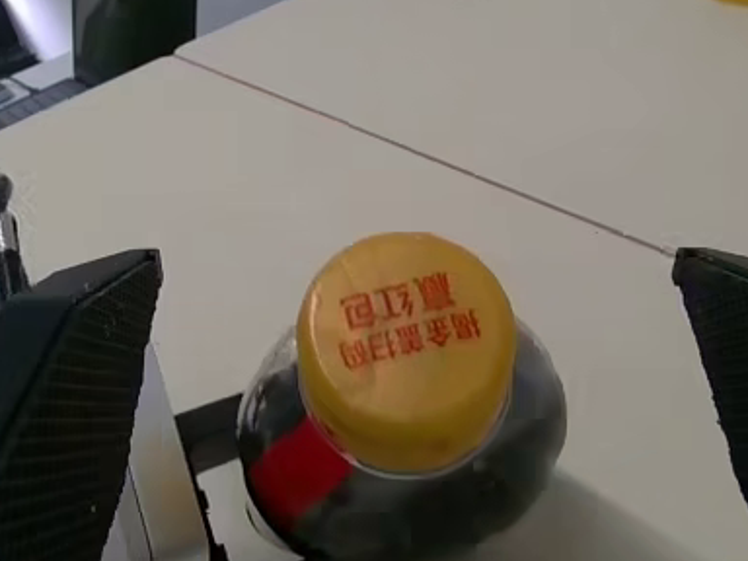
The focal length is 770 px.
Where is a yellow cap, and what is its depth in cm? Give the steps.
Location: (408, 328)
Edges: (406, 234), (406, 470)
Size in the image = 470 - 234 = 236 px
Actual size ≈ 3.8 cm
Depth = focal length × actual size / size in the image = 770 × 3.8 / 236 = 12.4 cm
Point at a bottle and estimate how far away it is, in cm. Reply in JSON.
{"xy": [402, 419], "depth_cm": 11.6}
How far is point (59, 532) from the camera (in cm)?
7.0
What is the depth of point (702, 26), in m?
0.46
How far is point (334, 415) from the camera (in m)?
0.12
